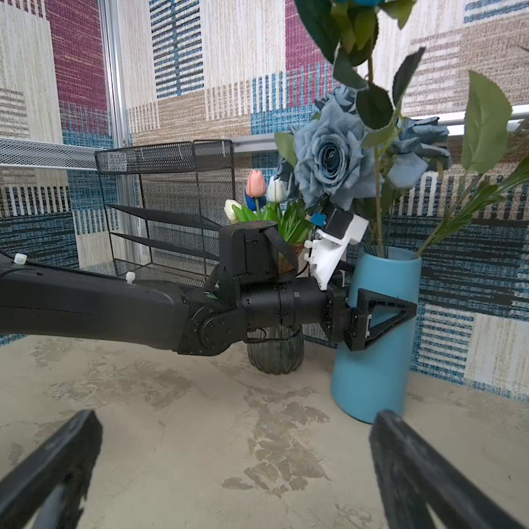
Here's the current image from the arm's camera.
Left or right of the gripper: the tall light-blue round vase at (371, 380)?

right

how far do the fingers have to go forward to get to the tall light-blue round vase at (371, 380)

21.4 cm

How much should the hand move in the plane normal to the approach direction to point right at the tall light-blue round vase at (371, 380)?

right 17.7 cm, then down 21.2 cm

